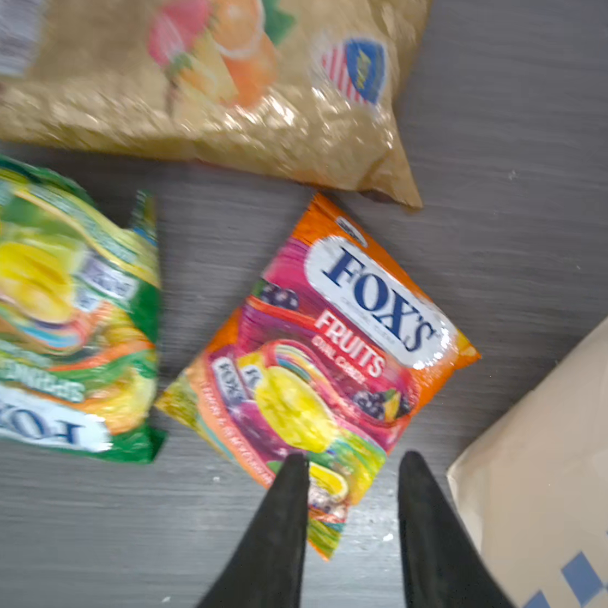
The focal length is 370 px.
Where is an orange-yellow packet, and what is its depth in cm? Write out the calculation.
Pixel: (335, 352)
Edges: (248, 472), (404, 272)
Size in pixels = √((404 − 248)² + (472 − 272)²) = 254 px
True size ≈ 13.9 cm
Distance from the camera = focal length × true size ÷ size in pixels = 370 × 13.9 ÷ 254 = 20.2 cm
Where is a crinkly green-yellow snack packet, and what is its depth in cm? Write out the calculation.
Pixel: (40, 370)
Edges: (32, 443), (83, 190)
Size in pixels = √((83 − 32)² + (443 − 190)²) = 258 px
True size ≈ 13.1 cm
Distance from the camera = focal length × true size ÷ size in pixels = 370 × 13.1 ÷ 258 = 18.8 cm
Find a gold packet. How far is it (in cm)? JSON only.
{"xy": [236, 61], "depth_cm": 16.9}
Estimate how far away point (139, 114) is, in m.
0.177
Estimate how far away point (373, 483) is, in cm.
24.0
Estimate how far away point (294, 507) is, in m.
0.075
